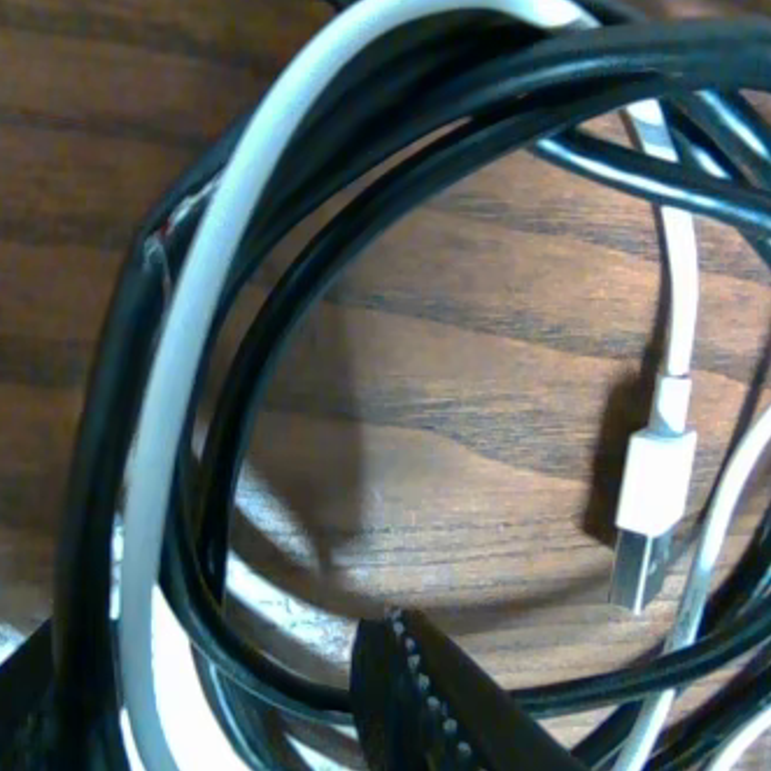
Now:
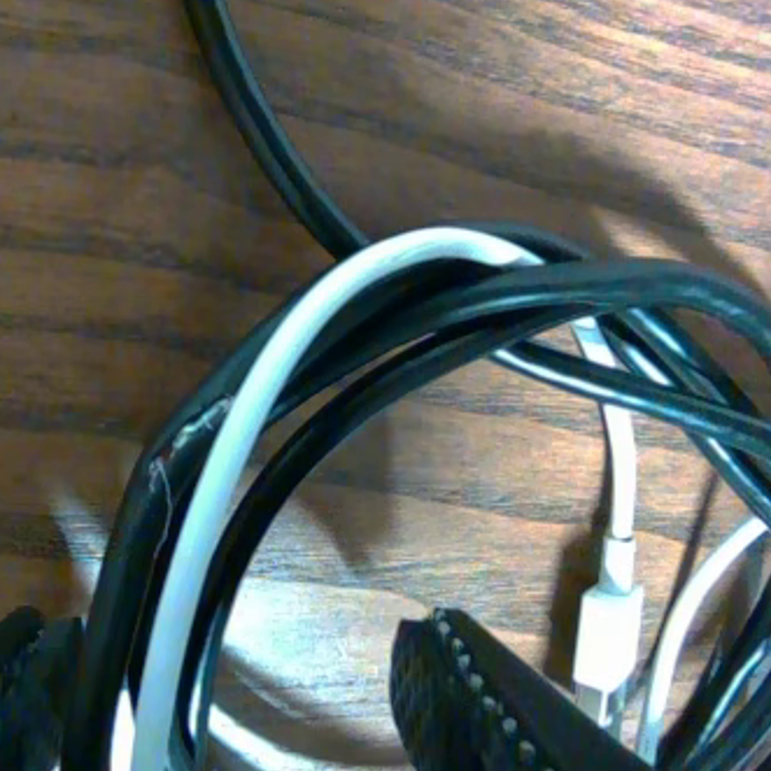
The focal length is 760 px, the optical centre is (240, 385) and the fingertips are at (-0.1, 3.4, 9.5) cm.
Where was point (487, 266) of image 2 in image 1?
[532, 27]
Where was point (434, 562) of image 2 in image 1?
[476, 400]
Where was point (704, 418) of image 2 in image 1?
out of view
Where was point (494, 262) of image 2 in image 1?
[540, 21]
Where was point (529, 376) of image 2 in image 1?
[578, 172]
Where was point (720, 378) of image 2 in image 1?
out of view
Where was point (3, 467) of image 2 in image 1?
[5, 285]
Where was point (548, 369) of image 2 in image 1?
[600, 163]
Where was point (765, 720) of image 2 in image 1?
out of view
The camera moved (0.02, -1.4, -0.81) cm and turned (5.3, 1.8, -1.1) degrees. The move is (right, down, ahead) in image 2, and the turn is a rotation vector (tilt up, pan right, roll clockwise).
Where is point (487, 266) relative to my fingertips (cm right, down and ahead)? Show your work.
In image 1: (532, 27)
Lens distortion: small
Without the rotation = (532, 27) rotated by (-5.3, -1.8, 1.1) degrees = (500, 118)
Parallax in y = 118 - 266 = -148 px
Pixels from centre = 118 - 385 = -267 px
Depth = (focal length × move down - pixels from centre × move ahead) / parallax = (760 × (-1.4) - (-267) × (-0.81)) / (-148) = (-1064 - 216.27) / (-148) = -1280.27 / (-148) = 8.7 cm
Right of the camera = (x - centre x) × depth / focal length = (487 - 240) × 8.7 / 760 = 2.8 cm
Down from the camera = (y - centre y) × depth / focal length = (266 - 385) × 8.7 / 760 = -1.4 cm
From the fingertips = (right, down, depth) - fingertips = (2.8, -1.4, 8.7) - (-0.1, 3.4, 9.5) = (2.9, -4.8, -0.8) cm
Would closing now pinch that exact spot? no
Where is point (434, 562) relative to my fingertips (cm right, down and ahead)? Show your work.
In image 1: (476, 400)
Lens distortion: small
Without the rotation = (476, 400) rotated by (-5.3, -1.8, 1.1) degrees = (450, 474)
Parallax in y = 474 - 562 = -88 px
Pixels from centre = 474 - 385 = 89 px
Depth = (focal length × move down - pixels from centre × move ahead) / parallax = (760 × (-1.4) - 89 × (-0.81)) / (-88) = (-1064 - (-72.09)) / (-88) = -991.91 / (-88) = 11.3 cm
Right of the camera = (x - centre x) × depth / focal length = (434 - 240) × 11.3 / 760 = 2.9 cm
Down from the camera = (y - centre y) × depth / focal length = (562 - 385) × 11.3 / 760 = 2.6 cm
From the fingertips = (right, down, depth) - fingertips = (2.9, 2.6, 11.3) - (-0.1, 3.4, 9.5) = (3.0, -0.8, 1.8) cm
Would closing now pinch that exact spot? no
